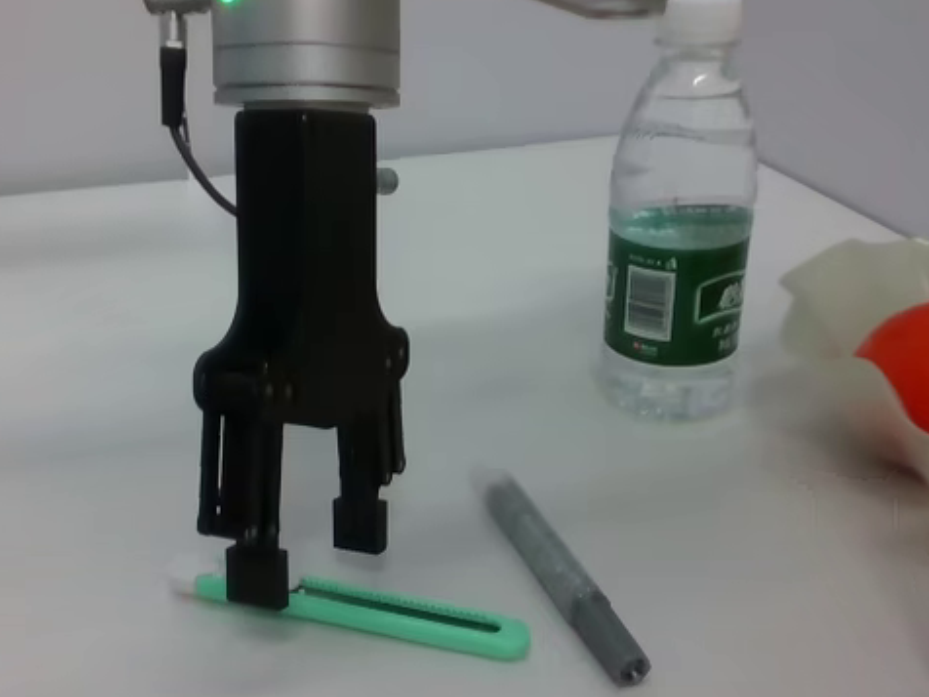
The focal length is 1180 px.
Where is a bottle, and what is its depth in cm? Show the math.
Pixel: (684, 166)
Endpoints: (612, 200), (752, 208)
Size in pixels = sqrt((752 - 612)^2 + (208 - 200)^2) = 140 px
Physical size ≈ 5.7 cm
Distance from the camera = focal length * physical size / size in pixels = 1180 * 5.7 / 140 = 48.0 cm
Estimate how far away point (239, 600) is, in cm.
38.5
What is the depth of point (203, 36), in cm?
84.5
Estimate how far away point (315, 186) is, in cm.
34.1
